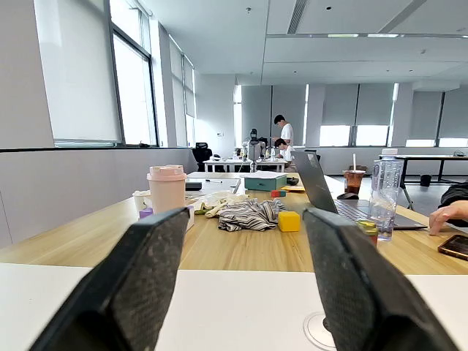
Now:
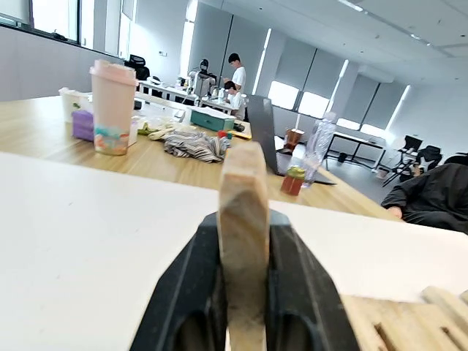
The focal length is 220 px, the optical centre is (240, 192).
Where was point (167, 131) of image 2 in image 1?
[221, 206]
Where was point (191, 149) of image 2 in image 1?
[243, 221]
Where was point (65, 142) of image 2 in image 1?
hidden
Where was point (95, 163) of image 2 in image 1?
hidden
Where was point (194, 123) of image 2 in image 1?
[249, 189]
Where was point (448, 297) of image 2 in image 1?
out of view
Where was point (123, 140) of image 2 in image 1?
hidden
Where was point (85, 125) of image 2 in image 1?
hidden
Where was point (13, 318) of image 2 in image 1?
out of view
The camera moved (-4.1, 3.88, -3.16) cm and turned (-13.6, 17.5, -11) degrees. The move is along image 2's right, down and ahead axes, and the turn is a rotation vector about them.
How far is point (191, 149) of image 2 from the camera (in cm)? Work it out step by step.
Same point in image 1: (243, 221)
Lens distortion: small
Corrected for the turn = (243, 221) rotated by (13.6, -17.5, 11) degrees = (173, 162)
Shift in x = 173 - 191 = -18 px
Pixels from centre = 173 - 240 = -67 px
Depth = (focal length * move right - pixels from centre * move ahead) / shift = (220 * (-4.1) - (-67) * (-3.16)) / (-18) = (-902 - 211.72) / (-18) = -1113.72 / (-18) = 61.9 cm
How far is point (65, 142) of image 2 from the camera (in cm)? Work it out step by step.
Same point in image 1: hidden, so can't triangulate
Estimated depth ≈ 46.6 cm
